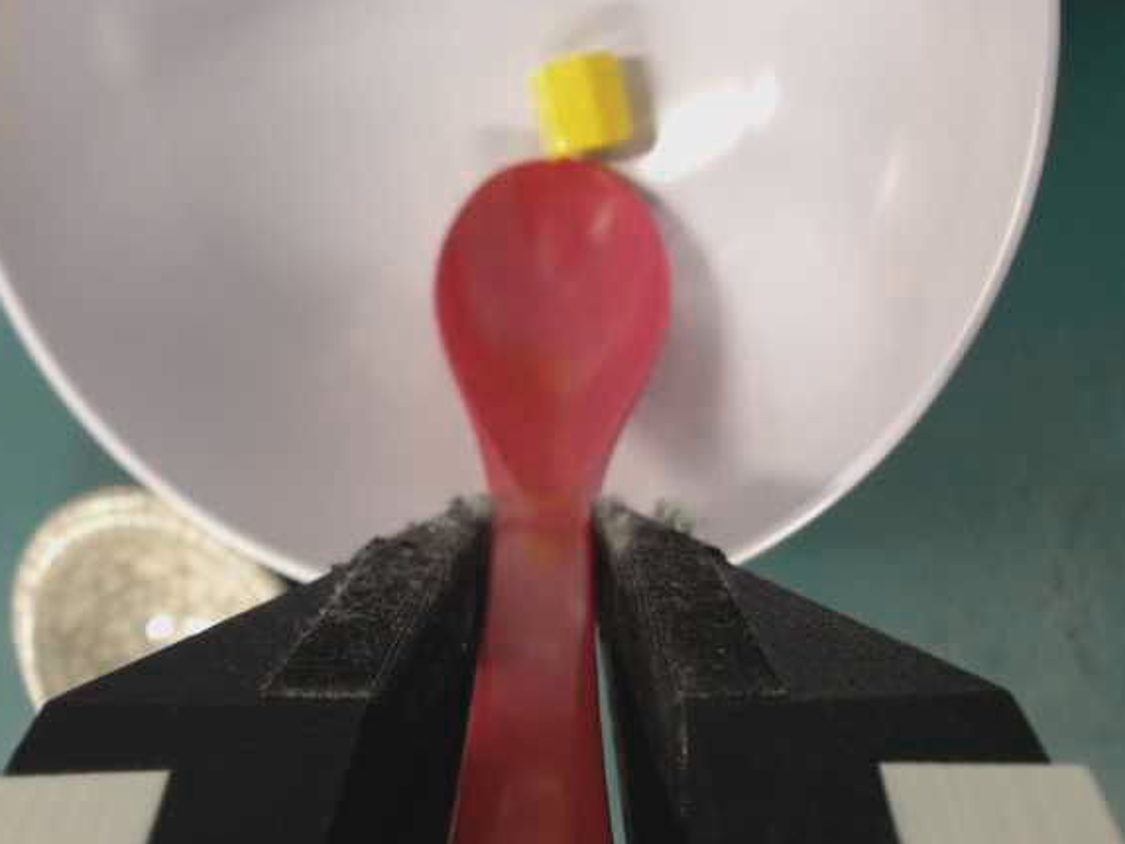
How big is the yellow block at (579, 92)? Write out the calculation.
True size ≈ 1.5 cm
Edges: (572, 55), (591, 151)
Size in pixels = sqrt((591 - 572)^2 + (151 - 55)^2) = 98 px
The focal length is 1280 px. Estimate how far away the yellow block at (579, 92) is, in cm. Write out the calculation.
Distance = focal length * true size / size in pixels = 1280 * 1.5 / 98 = 19.6 cm
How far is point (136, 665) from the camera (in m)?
0.091
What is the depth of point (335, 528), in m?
0.196
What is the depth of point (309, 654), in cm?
9.4
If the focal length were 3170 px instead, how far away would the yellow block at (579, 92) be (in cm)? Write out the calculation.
Distance = focal length * true size / size in pixels = 3170 * 1.5 / 98 = 48.5 cm
